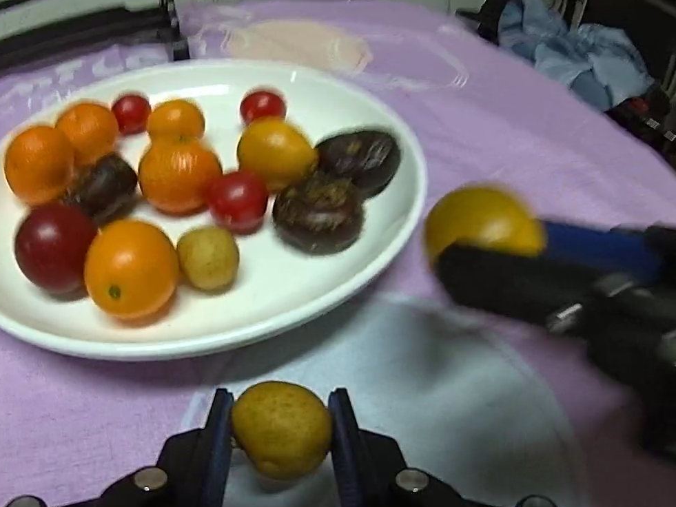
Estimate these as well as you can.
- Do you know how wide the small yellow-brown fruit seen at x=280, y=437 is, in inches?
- 1.0 in
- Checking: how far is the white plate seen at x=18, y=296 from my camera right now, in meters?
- 0.163 m
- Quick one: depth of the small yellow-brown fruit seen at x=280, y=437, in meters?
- 0.101 m
